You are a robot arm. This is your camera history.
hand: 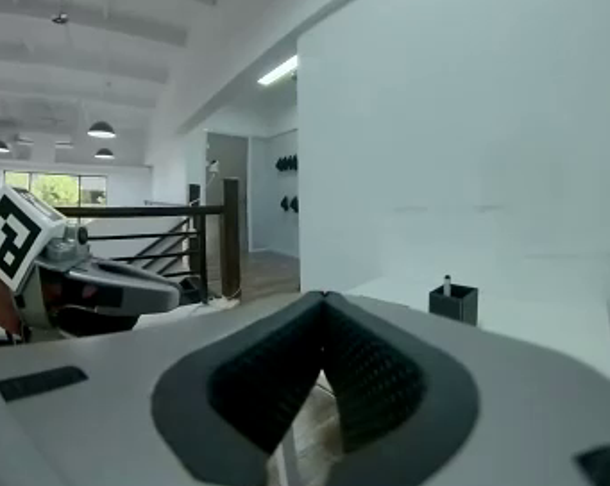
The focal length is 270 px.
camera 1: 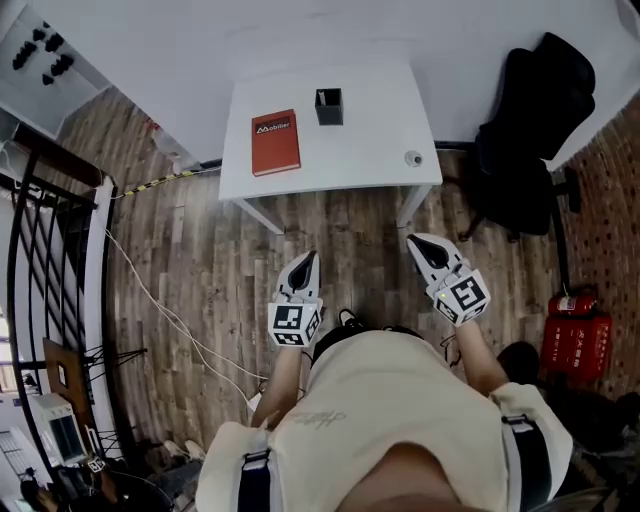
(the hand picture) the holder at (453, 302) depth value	0.55 meters
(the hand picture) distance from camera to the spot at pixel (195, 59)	2.77 meters
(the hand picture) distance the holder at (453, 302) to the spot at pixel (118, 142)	7.07 meters
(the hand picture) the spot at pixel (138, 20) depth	2.66 meters
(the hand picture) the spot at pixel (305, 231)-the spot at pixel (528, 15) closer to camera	the spot at pixel (528, 15)
